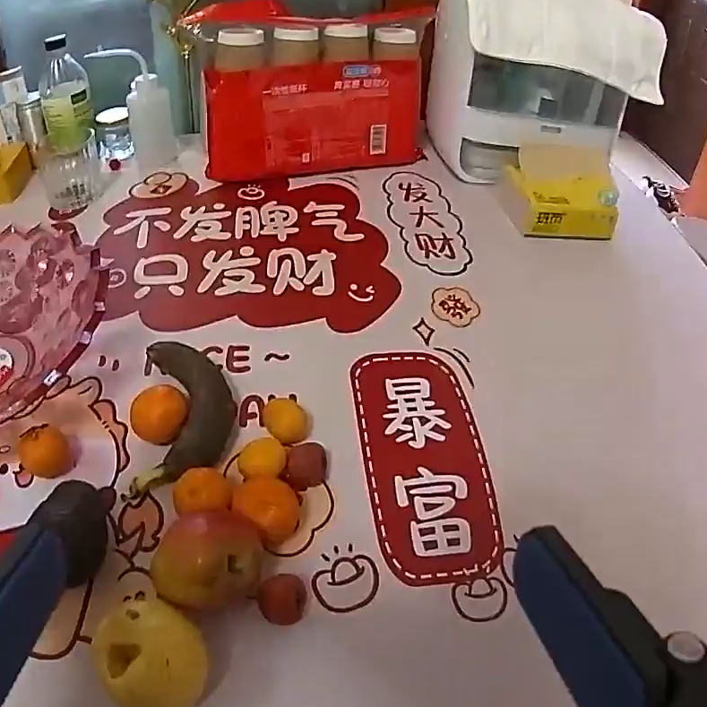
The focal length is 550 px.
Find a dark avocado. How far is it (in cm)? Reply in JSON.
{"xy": [82, 526], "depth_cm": 32.0}
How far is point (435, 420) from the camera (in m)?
0.430
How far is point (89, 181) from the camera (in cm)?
63.6
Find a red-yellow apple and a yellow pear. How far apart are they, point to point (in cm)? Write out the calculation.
Red-yellow apple: pixel (208, 562), depth ≈ 29.2 cm
Yellow pear: pixel (150, 656), depth ≈ 25.5 cm
Offset across the image ≈ 5.2 cm
Depth offset = 29.2 − 25.5 = 3.7 cm
Distance = √(offset across the image² + depth offset²) = √(5.2² + 3.7²) = 6.4 cm
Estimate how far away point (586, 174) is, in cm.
58.0
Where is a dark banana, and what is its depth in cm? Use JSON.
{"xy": [203, 409], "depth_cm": 40.2}
